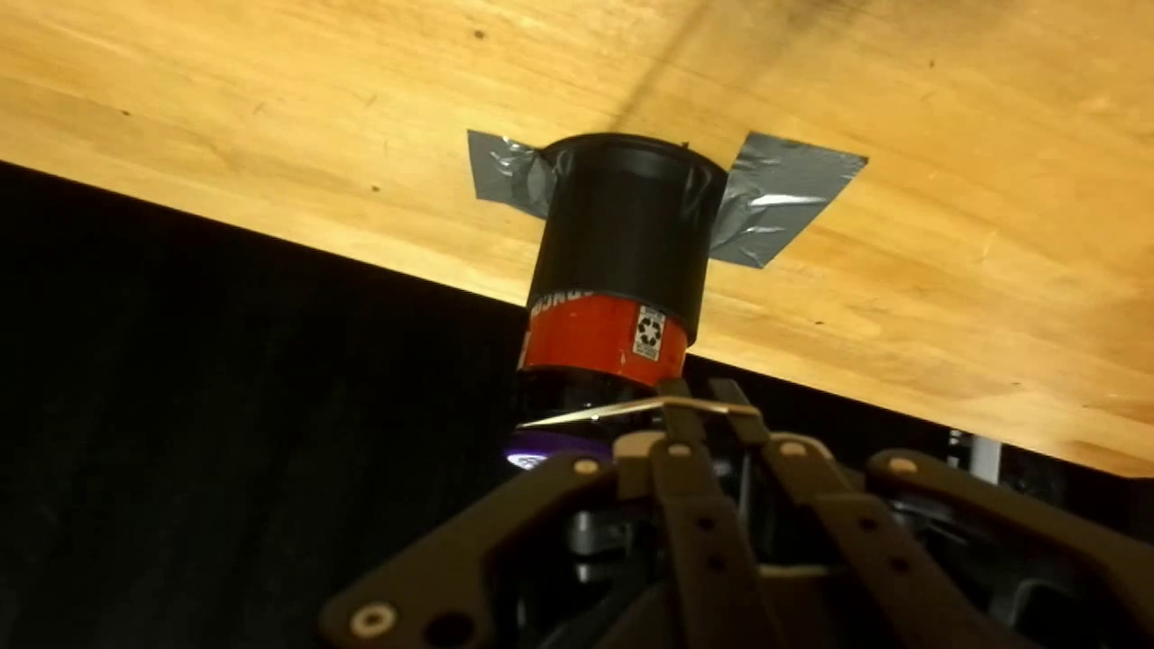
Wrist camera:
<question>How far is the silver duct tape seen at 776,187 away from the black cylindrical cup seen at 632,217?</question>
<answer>That's roughly 7.2 centimetres.</answer>
